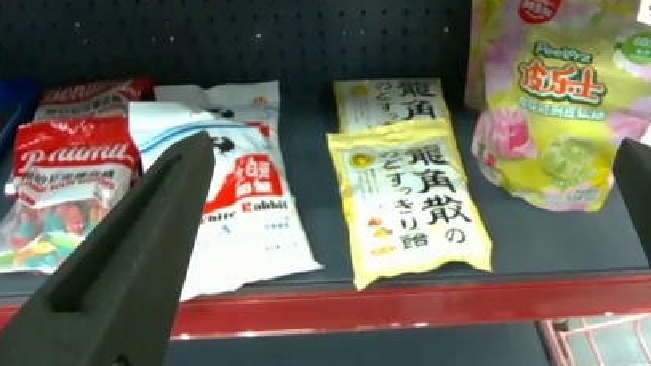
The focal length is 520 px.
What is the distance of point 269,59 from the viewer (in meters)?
0.60

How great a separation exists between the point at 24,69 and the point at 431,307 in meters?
0.51

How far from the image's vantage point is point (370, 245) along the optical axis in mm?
447

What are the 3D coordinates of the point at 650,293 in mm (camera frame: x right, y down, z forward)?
(287, 98, 442)

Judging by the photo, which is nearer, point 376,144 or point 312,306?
point 312,306

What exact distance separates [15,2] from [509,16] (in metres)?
0.48

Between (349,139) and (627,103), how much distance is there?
0.851 ft

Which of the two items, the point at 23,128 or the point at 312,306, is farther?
the point at 23,128

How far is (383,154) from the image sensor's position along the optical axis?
0.52m

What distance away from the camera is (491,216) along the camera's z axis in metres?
0.49

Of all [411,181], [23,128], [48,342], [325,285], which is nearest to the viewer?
[48,342]

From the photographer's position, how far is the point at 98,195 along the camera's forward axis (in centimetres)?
48.8

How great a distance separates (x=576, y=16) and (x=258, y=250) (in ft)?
1.08

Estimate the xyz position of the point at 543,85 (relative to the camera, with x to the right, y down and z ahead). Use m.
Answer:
(0.185, -0.083, 0.433)

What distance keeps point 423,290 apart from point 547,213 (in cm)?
15.4

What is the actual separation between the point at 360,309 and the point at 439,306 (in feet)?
0.22

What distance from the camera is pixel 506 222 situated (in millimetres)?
484

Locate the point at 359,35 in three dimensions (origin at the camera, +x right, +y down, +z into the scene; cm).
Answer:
(3.8, -16.1, 57.7)

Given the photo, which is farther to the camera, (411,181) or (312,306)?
(411,181)

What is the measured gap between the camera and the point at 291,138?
56.9 centimetres

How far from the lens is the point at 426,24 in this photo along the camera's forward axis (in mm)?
566

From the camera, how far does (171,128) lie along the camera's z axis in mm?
485

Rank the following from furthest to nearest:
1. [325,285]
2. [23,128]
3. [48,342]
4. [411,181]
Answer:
1. [23,128]
2. [411,181]
3. [325,285]
4. [48,342]
